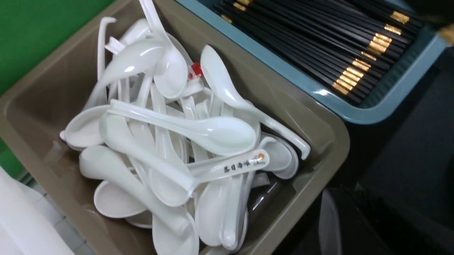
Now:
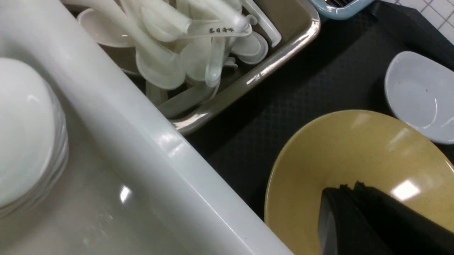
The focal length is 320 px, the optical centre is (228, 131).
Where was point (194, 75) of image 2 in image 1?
[208, 241]
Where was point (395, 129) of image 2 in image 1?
out of view
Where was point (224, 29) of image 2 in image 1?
[239, 165]
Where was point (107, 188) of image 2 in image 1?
out of view
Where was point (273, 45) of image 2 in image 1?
[303, 158]
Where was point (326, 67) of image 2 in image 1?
[379, 154]
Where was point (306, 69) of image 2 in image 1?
[354, 163]
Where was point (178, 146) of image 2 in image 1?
out of view
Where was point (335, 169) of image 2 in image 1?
out of view
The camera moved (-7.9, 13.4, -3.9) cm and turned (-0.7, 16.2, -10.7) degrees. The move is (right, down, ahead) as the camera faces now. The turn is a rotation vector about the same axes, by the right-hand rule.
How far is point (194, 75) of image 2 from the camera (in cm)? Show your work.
Match in image 1: (208, 241)
Lens distortion: small
Corrected for the turn = (208, 241) rotated by (0.7, -16.2, 10.7) degrees = (92, 229)
Parallax in y = 229 − 75 = 154 px
Pixels from centre = 229 − 131 = 98 px
Depth = (focal length × move down − pixels from centre × move ahead) / parallax = (320 × 13.4 − 98 × (-3.9)) / 154 = (4288 − (-382.2)) / 154 = 4670.2 / 154 = 30.3 cm
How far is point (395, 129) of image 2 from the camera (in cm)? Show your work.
Match in image 1: out of view, so can't triangulate
Depth ≈ 34.7 cm
